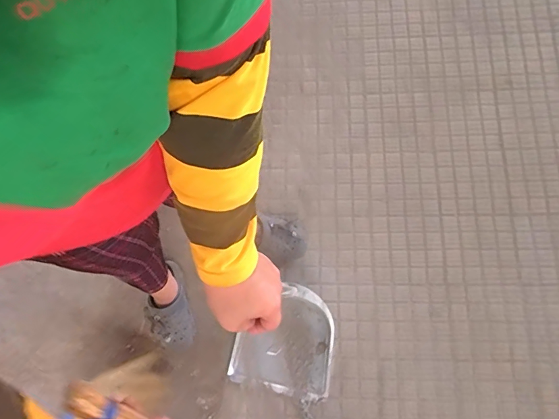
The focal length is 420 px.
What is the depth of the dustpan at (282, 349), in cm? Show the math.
Endpoints: (286, 282), (286, 395)
Real size ≈ 31.6 cm
Apparent size = 395 - 282 = 113 px
Depth = focal length * real size / apparent size = 420 * 31.6 / 113 = 117.5 cm
